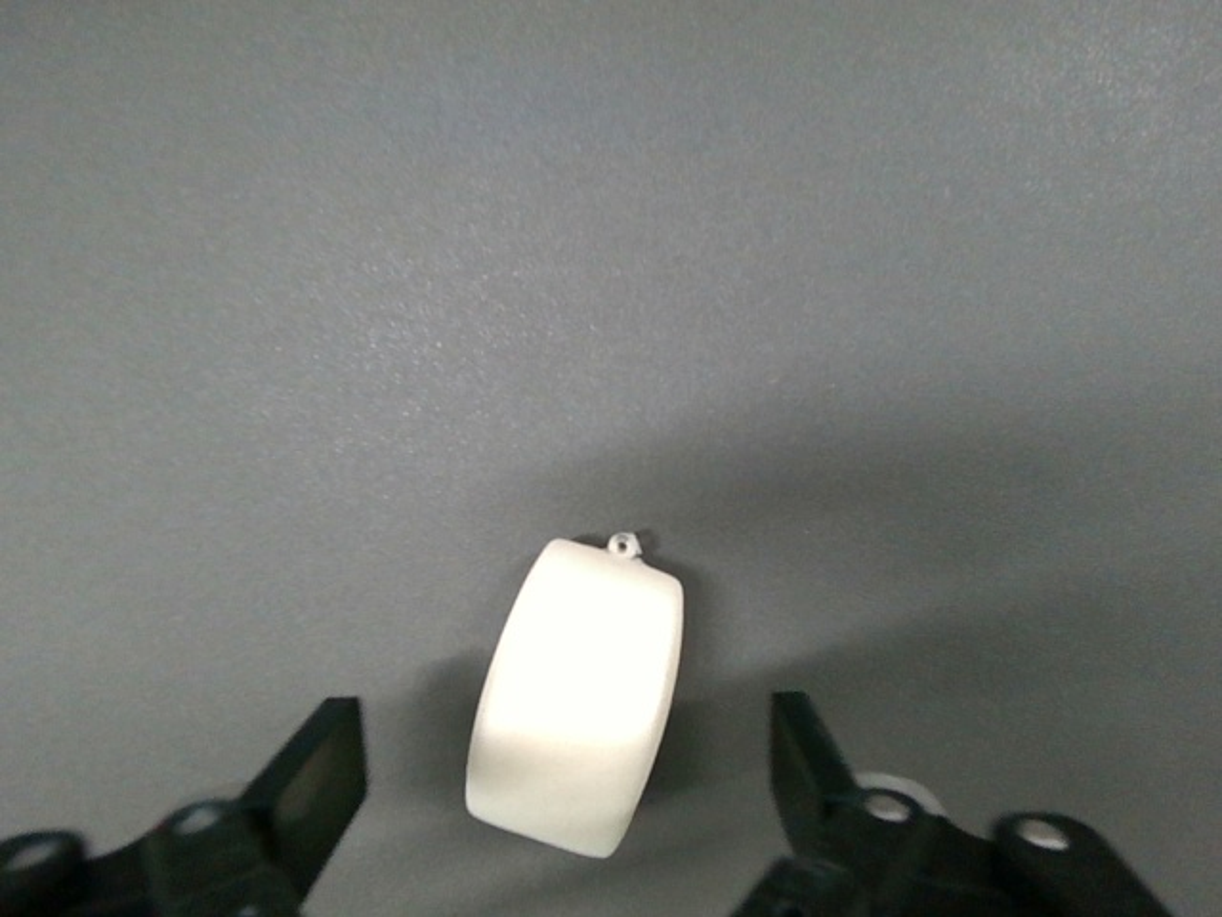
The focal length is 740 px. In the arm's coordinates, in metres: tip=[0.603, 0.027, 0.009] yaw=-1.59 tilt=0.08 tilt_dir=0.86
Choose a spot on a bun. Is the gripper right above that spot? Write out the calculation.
Bun: at (579, 694)
Going straight down, the gripper lands at: (570, 746)
Error right in the image ≈ 0.005 m
Error up in the image ≈ 0.017 m
Image right, in the arm's axes = (cos(yaw), sin(yaw)) = (cos(-1.59), sin(-1.59)) = (-0.019, -1.000)
Image up, in the arm's axes = (-sin(yaw), cos(yaw)) = (1.000, -0.019)
Move = error right × image right + error up × image up = 0.005 × (-0.019, -1.000) + 0.017 × (1.000, -0.019) = (0.017, -0.005) m
Target = tip + move = (0.603, 0.027) + (0.017, -0.005) = (0.620, 0.022) m
Distance to move = √(0.017² + (-0.005)²) = 0.018 m
Lined up (within 0.02 m)? 0.018 < 0.02, so yes
